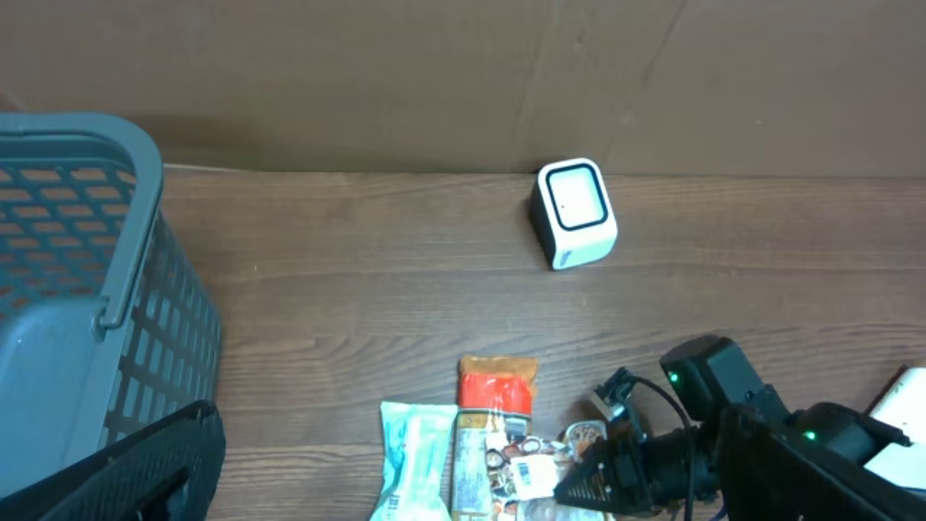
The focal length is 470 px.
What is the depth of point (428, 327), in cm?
59.0
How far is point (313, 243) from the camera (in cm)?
63.1
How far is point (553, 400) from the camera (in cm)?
56.1
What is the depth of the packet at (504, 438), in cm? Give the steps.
Actual span ≈ 9.7 cm
Edges: (455, 437), (539, 440)
Span in the image = √((539 - 455)² + (440 - 437)²) = 84 px
Distance from the camera = focal length · actual span / span in the image = 470 · 9.7 / 84 = 54.3 cm
